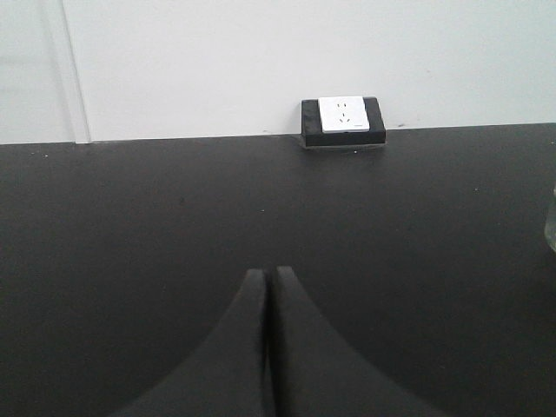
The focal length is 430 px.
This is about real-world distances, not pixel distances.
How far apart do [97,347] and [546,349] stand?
13.43 inches

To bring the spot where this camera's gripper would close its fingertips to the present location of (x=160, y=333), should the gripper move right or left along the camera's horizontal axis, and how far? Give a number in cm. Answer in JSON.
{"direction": "left", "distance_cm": 8.8}

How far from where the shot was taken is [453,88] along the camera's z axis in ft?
2.752

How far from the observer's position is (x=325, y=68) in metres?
0.815

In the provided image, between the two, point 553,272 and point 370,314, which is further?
point 553,272

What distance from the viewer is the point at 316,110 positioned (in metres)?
0.804

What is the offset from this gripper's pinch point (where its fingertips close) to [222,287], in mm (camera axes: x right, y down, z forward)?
(-43, 62, 280)

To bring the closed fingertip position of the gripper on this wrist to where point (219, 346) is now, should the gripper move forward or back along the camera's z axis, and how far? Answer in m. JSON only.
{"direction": "back", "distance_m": 0.043}

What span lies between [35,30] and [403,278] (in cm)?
74.9

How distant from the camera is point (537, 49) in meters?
0.813

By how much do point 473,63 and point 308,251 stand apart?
0.592 metres

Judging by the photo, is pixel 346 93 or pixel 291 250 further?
pixel 346 93

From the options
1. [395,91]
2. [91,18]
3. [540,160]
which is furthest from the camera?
[395,91]

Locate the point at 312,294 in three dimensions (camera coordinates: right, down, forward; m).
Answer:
(0.039, 0.095, 0.387)

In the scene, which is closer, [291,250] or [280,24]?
[291,250]

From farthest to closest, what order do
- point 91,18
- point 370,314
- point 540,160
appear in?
point 91,18 > point 540,160 > point 370,314

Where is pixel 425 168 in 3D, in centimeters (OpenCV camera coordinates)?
(24.2, -3.3, 66.3)

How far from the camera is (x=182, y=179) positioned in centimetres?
65.3

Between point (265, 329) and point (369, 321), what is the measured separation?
11.32 inches

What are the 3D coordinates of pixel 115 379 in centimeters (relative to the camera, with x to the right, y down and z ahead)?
(-11.0, 13.5, 30.6)

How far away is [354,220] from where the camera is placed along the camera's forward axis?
517mm

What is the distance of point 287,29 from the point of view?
78.4cm

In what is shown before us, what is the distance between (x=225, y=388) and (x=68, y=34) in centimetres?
84.8

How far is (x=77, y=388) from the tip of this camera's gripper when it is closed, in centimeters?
24.8

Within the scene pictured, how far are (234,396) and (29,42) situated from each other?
88.0 cm

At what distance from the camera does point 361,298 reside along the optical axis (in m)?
0.381

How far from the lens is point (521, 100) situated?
0.854 metres
